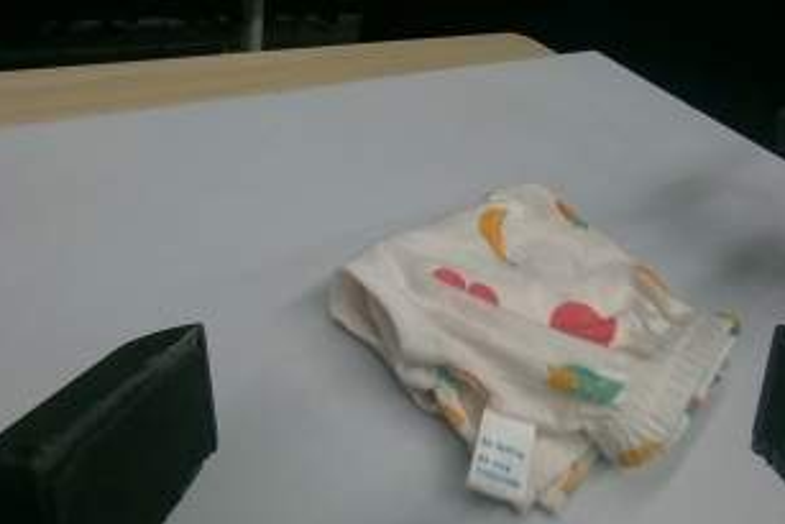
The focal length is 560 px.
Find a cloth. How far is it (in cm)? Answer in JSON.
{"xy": [522, 325], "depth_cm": 21.4}
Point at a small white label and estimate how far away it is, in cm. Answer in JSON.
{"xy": [499, 453], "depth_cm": 19.1}
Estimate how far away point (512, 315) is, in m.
0.22
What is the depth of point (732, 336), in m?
0.23
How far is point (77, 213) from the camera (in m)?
0.24
